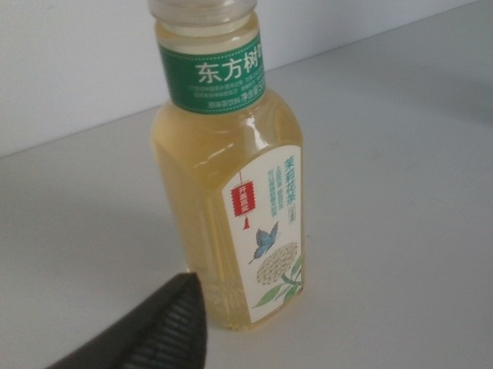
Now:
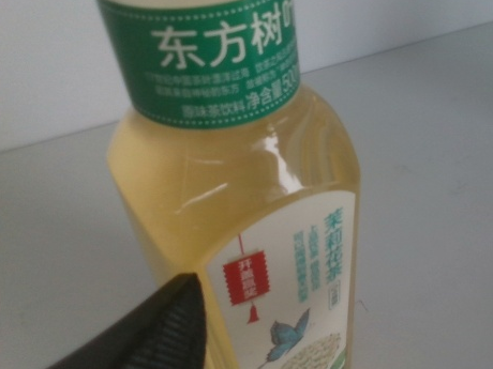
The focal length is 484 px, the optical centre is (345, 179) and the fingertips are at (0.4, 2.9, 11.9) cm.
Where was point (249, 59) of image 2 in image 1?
[242, 75]
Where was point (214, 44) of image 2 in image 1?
[226, 70]
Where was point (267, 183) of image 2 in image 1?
[250, 143]
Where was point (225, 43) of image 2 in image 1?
[232, 69]
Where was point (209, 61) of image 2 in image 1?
[223, 78]
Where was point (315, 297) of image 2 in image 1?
[281, 214]
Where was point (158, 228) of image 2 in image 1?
[194, 172]
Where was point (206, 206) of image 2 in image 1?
[221, 157]
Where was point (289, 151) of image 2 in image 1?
[260, 125]
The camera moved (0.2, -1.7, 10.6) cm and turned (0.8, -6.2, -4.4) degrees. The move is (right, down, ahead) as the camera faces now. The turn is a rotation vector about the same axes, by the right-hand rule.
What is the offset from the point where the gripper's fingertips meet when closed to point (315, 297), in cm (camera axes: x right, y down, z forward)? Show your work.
In image 1: (281, 214)
Lens distortion: small
Corrected for the turn = (281, 214) rotated by (-0.8, 6.2, 4.4) degrees = (331, 217)
Disparity in y = 217 - 297 = -80 px
Pixels from centre = 217 - 179 = 38 px
Depth = (focal length × move down - pixels from centre × move ahead) / disparity = (484 × (-1.7) - 38 × 10.6) / (-80) = (-822.8 - 402.8) / (-80) = -1225.6 / (-80) = 15.3 cm
Right of the camera = (x - centre x) × depth / focal length = (315 - 345) × 15.3 / 484 = -0.9 cm
Down from the camera = (y - centre y) × depth / focal length = (297 - 179) × 15.3 / 484 = 3.7 cm
Offset = (right, down, depth) - fingertips = (-0.9, 3.7, 15.3) - (0.4, 2.9, 11.9) = (-1.3, 0.8, 3.4) cm
Between the fingers? no
